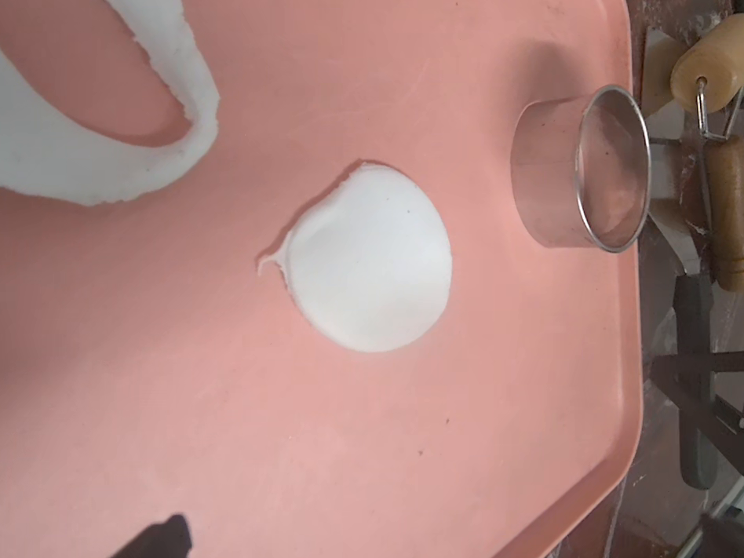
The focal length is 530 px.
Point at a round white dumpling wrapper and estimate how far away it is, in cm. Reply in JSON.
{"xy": [362, 257], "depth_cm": 18.2}
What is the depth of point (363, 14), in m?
0.182
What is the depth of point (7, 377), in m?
0.120
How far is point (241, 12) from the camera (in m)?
0.154
